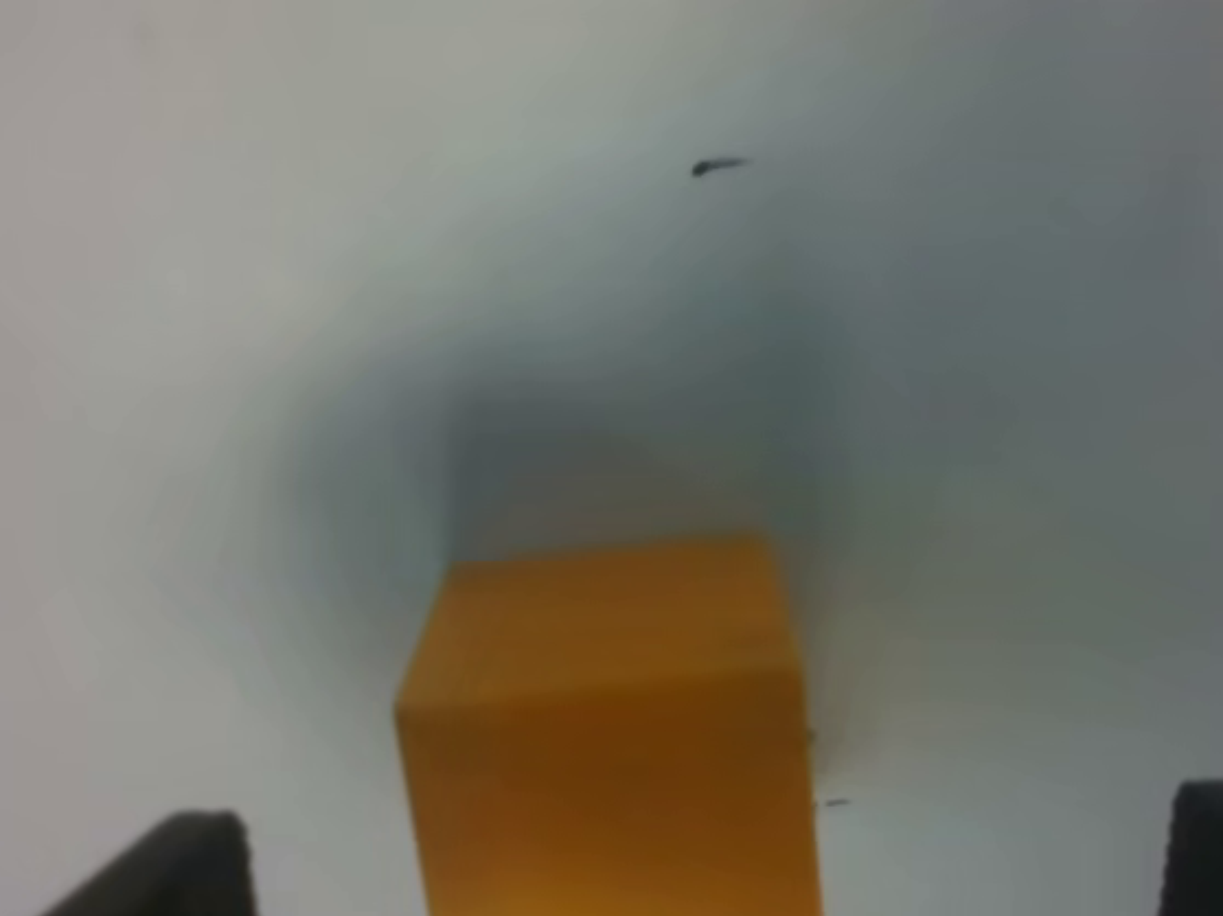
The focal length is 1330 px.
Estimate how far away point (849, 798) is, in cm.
15.4
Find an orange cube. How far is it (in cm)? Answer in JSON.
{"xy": [601, 702], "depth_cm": 11.6}
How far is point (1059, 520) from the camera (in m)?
0.146
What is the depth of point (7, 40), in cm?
13.0
